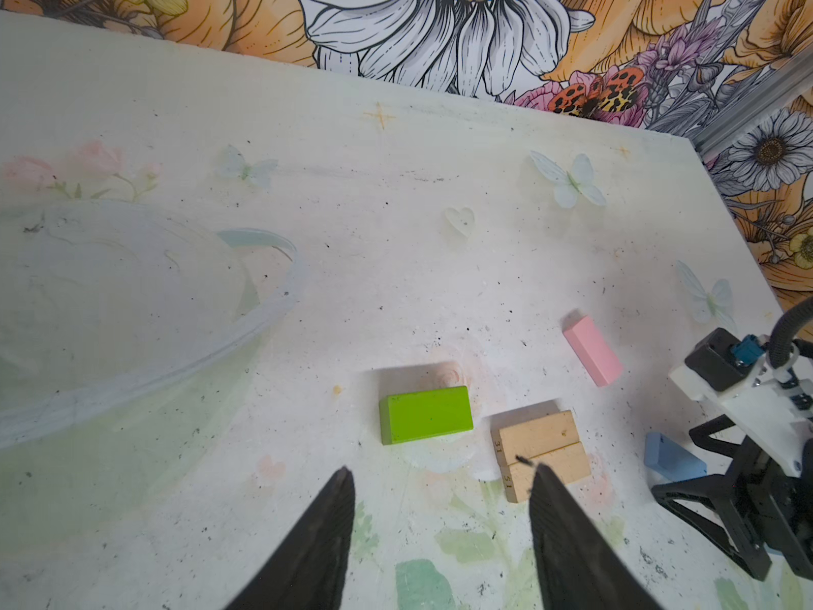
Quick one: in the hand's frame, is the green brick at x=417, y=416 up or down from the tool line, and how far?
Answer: The gripper should go 8.6cm down.
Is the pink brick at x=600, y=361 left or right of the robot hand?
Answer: For the pink brick at x=600, y=361, it's right.
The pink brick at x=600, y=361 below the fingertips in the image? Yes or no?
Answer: No.
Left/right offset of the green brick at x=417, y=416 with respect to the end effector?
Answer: About 1.6cm to the left, I think.
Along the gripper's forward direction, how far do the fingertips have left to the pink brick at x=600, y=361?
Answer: Roughly 20.5cm.
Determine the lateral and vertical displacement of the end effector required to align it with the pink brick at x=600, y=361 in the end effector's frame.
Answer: It's 15.4cm to the right and 11.5cm down in the gripper's frame.
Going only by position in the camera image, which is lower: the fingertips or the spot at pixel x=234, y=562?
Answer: In the camera image, the spot at pixel x=234, y=562 appears lower than the fingertips.
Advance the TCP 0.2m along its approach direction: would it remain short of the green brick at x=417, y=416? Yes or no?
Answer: no
